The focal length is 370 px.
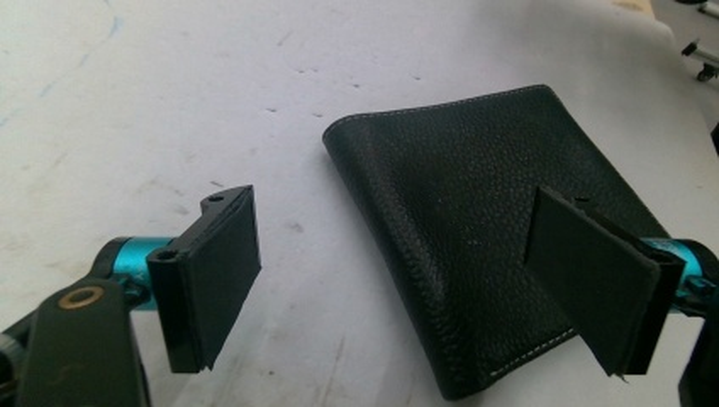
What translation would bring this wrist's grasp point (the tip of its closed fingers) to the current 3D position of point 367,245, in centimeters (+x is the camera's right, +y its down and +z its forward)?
(-0.7, 0.7, 1.5)

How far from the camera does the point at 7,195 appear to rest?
0.372 feet

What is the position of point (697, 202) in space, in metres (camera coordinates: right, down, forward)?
(0.163, 0.000, 0.176)

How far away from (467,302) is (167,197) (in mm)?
102

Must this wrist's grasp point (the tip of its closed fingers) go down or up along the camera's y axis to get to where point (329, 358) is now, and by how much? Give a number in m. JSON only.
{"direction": "down", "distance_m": 0.038}

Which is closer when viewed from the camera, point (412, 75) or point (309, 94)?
point (309, 94)

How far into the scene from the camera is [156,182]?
126mm

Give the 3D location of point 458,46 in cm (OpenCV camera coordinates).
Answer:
(5.5, -8.8, 20.5)

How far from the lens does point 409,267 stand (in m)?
0.111

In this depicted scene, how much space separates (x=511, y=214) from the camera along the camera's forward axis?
127mm

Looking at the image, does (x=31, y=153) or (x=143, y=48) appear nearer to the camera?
(x=31, y=153)

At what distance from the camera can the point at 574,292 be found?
0.080m

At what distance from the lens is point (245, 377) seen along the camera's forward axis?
0.100 meters

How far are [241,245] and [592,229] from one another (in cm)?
7.8

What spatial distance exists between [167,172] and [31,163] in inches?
1.64

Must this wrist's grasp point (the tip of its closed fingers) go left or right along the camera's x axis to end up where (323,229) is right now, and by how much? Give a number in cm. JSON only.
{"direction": "left", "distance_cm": 2.2}

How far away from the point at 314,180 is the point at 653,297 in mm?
105

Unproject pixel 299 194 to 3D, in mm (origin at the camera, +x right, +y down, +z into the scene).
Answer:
(-22, -3, 134)

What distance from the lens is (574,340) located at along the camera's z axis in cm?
12.4

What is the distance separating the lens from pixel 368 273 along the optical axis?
12.3 cm

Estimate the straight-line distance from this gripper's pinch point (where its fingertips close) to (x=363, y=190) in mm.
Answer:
17

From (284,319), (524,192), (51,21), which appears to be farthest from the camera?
(51,21)

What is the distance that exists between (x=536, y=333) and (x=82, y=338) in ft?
0.356

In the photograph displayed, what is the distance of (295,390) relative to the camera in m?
0.101

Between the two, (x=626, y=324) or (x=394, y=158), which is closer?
(x=626, y=324)

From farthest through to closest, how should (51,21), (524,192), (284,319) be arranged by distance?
(51,21)
(524,192)
(284,319)

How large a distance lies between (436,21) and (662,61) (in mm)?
159
